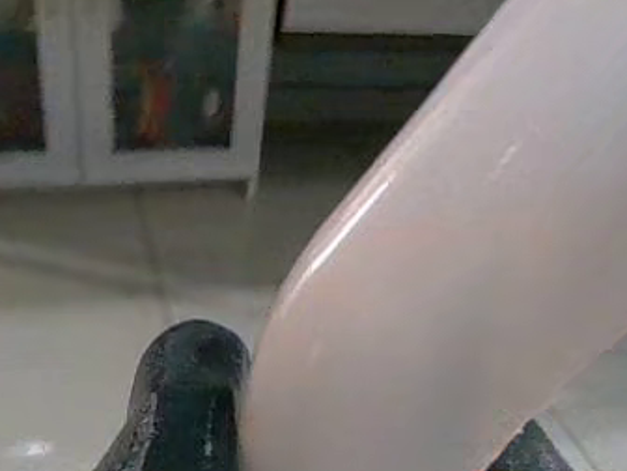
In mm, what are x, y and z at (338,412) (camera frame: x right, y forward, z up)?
(2, 58, -14)

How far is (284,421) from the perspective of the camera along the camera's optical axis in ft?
0.20

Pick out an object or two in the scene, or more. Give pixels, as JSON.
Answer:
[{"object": "cream dustpan handle", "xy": [495, 262]}]

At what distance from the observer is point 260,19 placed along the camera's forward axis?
1264 millimetres

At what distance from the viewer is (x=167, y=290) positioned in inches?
45.98

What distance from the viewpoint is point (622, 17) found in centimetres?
8.1

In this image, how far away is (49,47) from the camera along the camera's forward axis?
1192 mm

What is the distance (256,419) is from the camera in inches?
2.39

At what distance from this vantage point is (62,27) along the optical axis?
1.18m

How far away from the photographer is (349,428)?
0.06 meters
